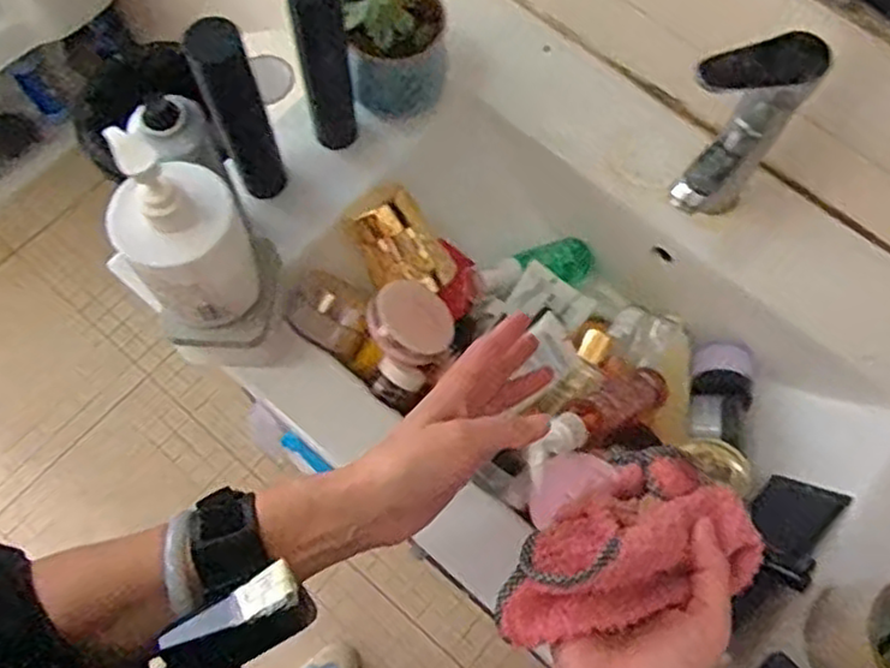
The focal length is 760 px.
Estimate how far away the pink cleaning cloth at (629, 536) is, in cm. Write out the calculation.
Opposite edges: (495, 620), (759, 532)
Physical size ≈ 15.0 cm
Size in pixels = sqrt((759 - 495)^2 + (620 - 532)^2) = 278 px
Distance from the camera = focal length * physical size / size in pixels = 760 * 15.0 / 278 = 41.0 cm
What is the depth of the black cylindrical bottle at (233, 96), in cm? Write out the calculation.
Opposite edges: (205, 17), (269, 198)
Physical size ≈ 15.3 cm
Size in pixels = sqrt((269 - 205)^2 + (198 - 17)^2) = 192 px
Distance from the camera = focal length * physical size / size in pixels = 760 * 15.3 / 192 = 60.6 cm
